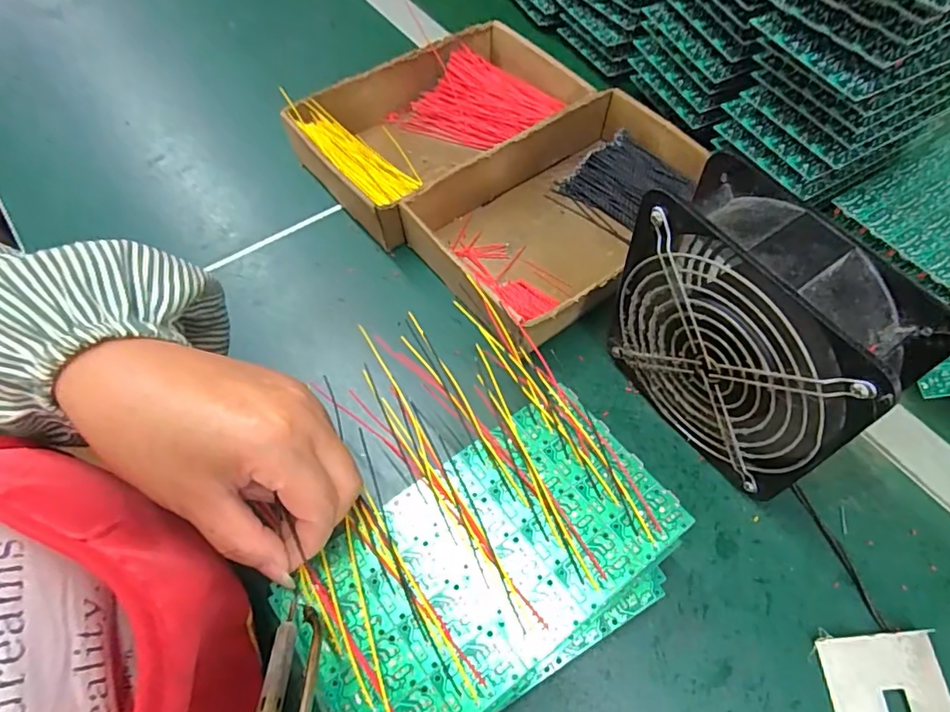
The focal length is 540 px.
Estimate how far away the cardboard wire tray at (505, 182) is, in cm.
45.1
